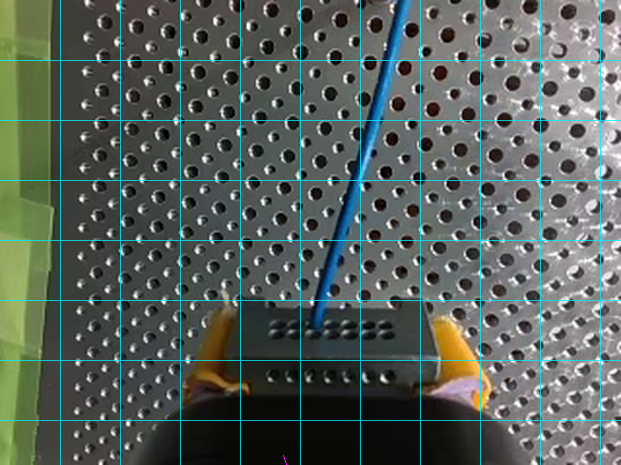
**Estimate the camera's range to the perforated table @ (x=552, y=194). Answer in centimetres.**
33.5 cm

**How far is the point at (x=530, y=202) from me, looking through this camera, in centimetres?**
33.8 cm

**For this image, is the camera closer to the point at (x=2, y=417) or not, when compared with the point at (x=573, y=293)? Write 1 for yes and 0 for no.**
0

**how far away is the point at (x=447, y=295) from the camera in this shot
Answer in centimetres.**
36.5 cm

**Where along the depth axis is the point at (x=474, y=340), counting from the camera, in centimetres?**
36.4 cm

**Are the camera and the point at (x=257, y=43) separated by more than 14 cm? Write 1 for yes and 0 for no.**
1

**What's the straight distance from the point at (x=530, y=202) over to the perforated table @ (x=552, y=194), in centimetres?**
1.2 cm

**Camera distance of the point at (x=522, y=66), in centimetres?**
32.1 cm

